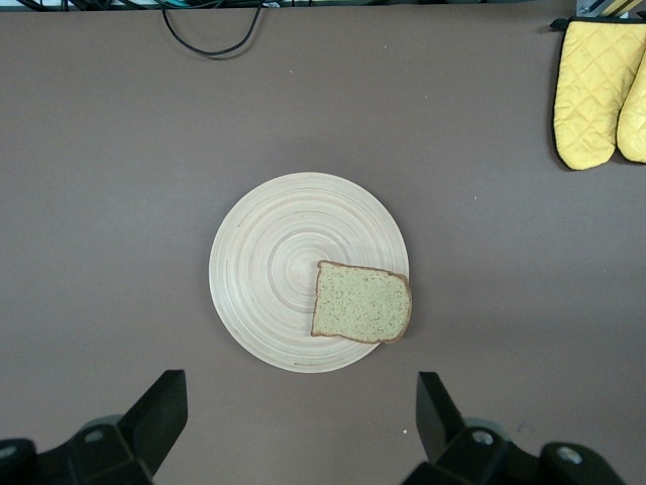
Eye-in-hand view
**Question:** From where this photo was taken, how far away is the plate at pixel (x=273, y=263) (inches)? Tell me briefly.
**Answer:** Around 24.4 inches.

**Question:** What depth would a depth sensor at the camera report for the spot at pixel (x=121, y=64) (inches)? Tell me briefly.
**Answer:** Approximately 24.5 inches.

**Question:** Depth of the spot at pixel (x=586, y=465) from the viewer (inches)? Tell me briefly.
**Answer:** The camera is 3.6 inches from the spot at pixel (x=586, y=465).

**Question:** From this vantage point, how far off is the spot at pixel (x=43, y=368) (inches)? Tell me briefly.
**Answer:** Roughly 24.8 inches.

